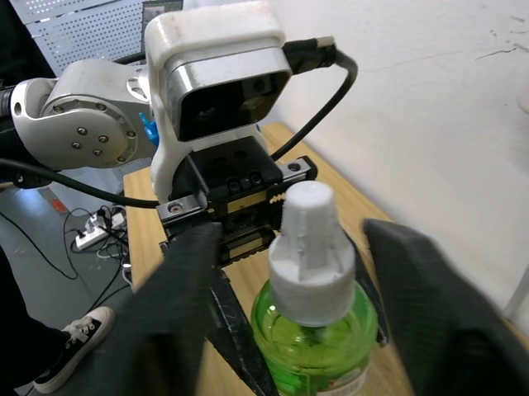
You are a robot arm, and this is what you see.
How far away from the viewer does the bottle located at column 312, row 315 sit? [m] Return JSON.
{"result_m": 0.10}
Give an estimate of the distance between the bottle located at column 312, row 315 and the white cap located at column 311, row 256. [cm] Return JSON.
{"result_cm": 2}
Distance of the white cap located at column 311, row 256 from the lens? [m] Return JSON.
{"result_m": 0.09}
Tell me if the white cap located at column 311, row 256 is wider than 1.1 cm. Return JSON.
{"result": true}
